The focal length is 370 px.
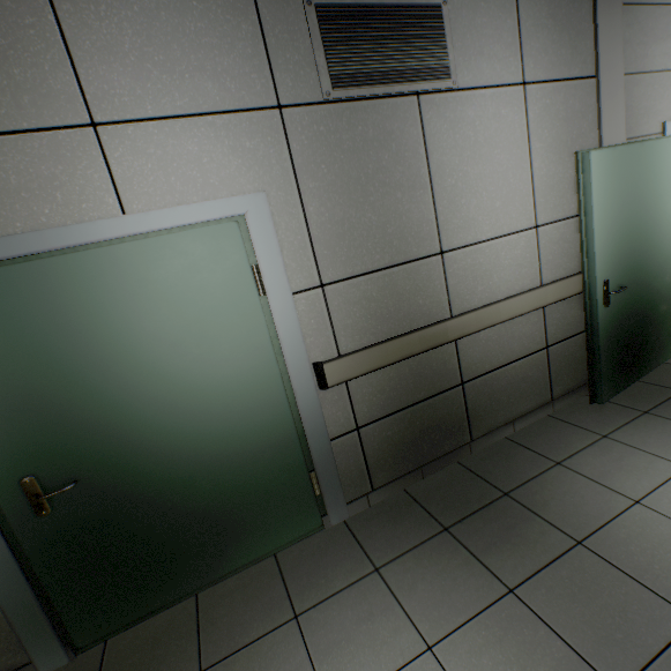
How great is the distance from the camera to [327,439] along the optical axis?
7.94 feet

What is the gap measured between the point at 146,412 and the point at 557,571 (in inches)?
90.5

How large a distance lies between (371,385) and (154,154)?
181 cm

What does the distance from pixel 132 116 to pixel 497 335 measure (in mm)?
2711

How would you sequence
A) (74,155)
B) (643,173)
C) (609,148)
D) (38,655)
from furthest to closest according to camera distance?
(643,173) > (609,148) > (38,655) > (74,155)

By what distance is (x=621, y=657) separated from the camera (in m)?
1.47

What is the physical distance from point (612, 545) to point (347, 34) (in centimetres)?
316

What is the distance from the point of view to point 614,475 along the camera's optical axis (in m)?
2.39

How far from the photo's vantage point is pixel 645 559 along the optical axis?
5.98ft

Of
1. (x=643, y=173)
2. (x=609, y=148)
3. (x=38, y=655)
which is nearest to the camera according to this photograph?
(x=38, y=655)

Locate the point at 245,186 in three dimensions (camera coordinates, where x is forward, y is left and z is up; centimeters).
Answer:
(204, 49, 81)

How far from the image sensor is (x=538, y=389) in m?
3.16

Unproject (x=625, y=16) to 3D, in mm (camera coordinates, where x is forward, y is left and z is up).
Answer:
(2917, -2281, 2504)

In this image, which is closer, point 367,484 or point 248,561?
point 248,561

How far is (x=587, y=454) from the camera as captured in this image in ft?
8.63

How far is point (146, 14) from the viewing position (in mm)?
1766

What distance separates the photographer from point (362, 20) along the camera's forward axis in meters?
2.14

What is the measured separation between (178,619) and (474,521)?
6.02ft

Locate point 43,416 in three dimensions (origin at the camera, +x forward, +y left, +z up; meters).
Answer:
(1.82, 1.43, -0.40)

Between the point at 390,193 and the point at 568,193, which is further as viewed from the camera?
the point at 568,193

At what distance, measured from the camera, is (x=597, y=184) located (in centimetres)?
273

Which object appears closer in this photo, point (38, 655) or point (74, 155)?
point (74, 155)

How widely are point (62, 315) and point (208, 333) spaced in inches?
26.3
